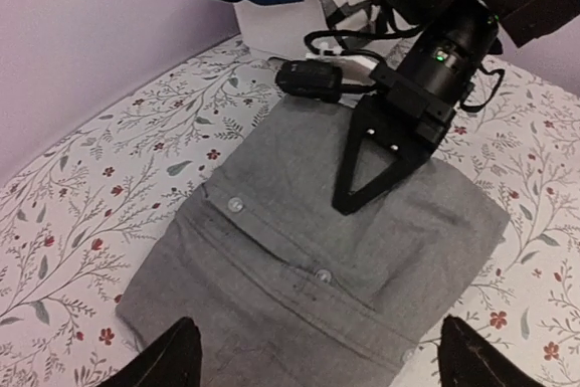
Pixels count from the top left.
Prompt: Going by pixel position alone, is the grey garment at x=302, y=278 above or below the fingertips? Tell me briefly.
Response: The grey garment at x=302, y=278 appears above the fingertips in the frame.

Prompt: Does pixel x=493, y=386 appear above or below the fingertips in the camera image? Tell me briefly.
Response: Pixel x=493, y=386 appears below the fingertips in the camera image.

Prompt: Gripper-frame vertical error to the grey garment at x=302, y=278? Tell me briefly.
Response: Go 3.7 in down.

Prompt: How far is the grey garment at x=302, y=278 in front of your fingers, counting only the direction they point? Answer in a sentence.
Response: For the fingertips to be even with the grey garment, the arm must advance 4.8 in.

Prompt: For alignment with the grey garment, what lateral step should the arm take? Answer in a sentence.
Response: The TCP must translate sideways to align with the grey garment, by 0.5 in left.

